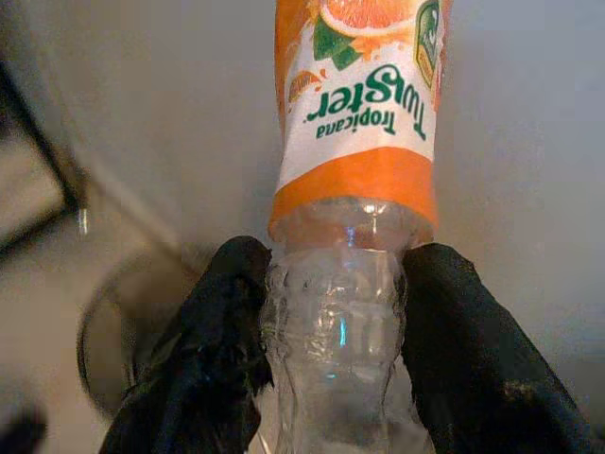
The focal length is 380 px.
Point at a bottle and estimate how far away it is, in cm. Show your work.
Location: (357, 61)
Endpoints: (269, 222), (432, 230)
Span in the image = √((432 − 269)² + (230 − 222)²) = 163 px
Actual span ≈ 3.8 cm
Distance from the camera = focal length × actual span / span in the image = 380 × 3.8 / 163 = 8.9 cm
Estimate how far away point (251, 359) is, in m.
0.073
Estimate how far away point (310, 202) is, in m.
0.083
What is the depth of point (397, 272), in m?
0.085
